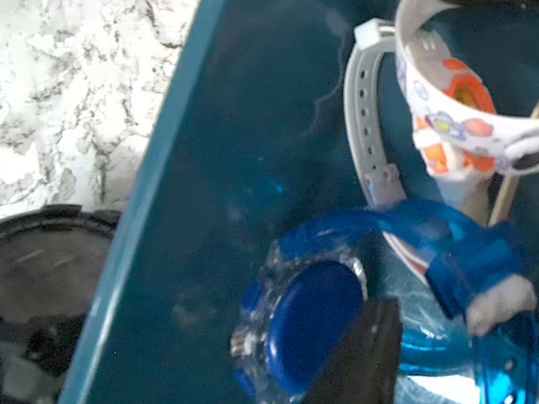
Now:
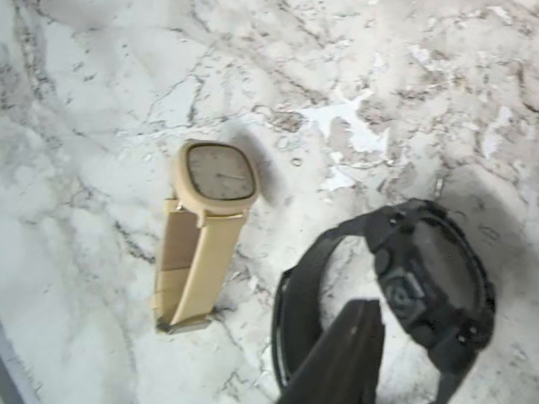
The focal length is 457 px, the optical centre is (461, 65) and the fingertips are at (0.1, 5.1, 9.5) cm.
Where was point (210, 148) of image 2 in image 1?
out of view
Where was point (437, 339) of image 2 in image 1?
out of view
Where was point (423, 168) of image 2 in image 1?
[80, 168]
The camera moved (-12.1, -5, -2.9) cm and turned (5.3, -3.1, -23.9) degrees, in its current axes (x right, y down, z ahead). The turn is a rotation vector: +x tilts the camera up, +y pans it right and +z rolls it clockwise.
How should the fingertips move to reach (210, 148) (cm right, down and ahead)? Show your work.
In image 1: out of view, so can't triangulate
Depth by eye ≈ 20.0 cm
Right of the camera ≈ -11.0 cm
Down from the camera ≈ 3.4 cm
From the fingertips = (right, down, depth) − fingertips = (-11.0, 3.4, 20.0) − (0.1, 5.1, 9.5) = (-11.1, -1.7, 10.5) cm
Between the fingers? no
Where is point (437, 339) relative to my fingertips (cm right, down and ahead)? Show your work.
In image 1: out of view, so can't triangulate
Depth by eye ≈ 14.2 cm
Right of the camera ≈ -0.8 cm
Down from the camera ≈ 7.9 cm
From the fingertips = (right, down, depth) − fingertips = (-0.8, 7.9, 14.2) − (0.1, 5.1, 9.5) = (-0.9, 2.8, 4.7) cm
Between the fingers? no
